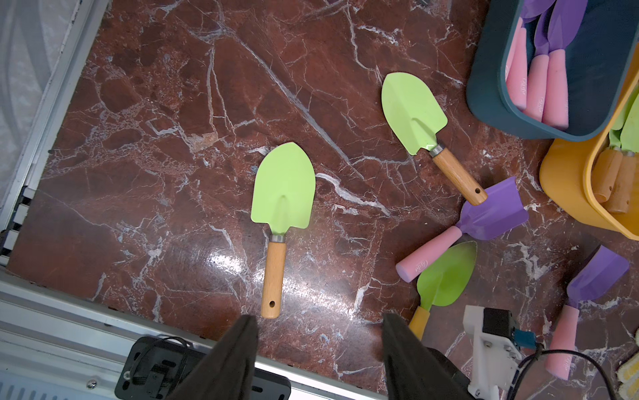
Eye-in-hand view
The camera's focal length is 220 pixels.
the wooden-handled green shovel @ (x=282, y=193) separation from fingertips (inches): 7.6
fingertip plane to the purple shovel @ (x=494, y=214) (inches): 8.4
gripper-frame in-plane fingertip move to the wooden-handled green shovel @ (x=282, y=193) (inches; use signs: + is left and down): [1.7, 1.2]
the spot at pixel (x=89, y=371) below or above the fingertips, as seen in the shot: below
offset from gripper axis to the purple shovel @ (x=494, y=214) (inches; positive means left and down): [-10.0, 2.9]
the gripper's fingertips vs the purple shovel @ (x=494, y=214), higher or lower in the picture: lower
